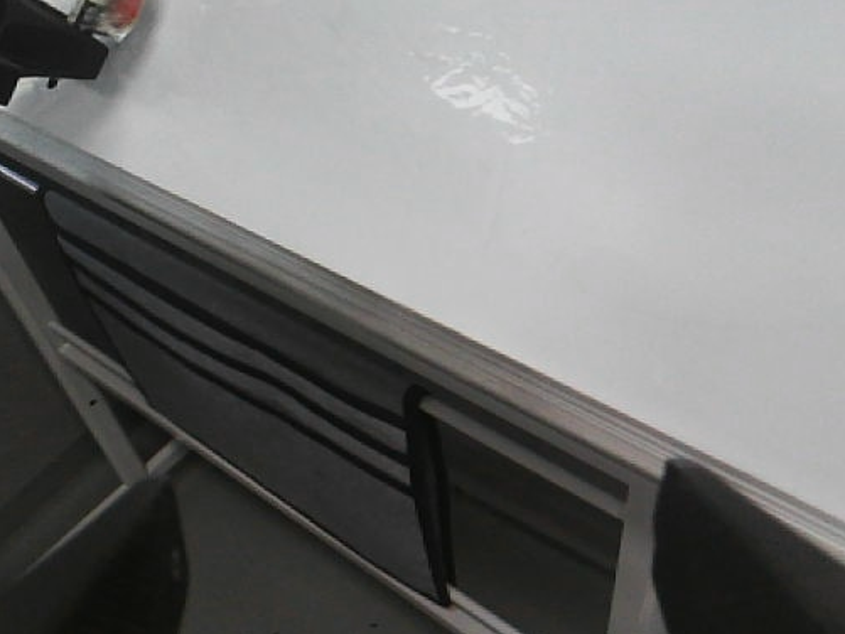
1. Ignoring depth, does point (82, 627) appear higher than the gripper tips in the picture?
No.
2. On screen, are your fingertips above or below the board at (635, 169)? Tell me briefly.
The fingertips appear below the board at (635, 169) in the photo.
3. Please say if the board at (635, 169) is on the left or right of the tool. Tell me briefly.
Right.
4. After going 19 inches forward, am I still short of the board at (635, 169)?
No
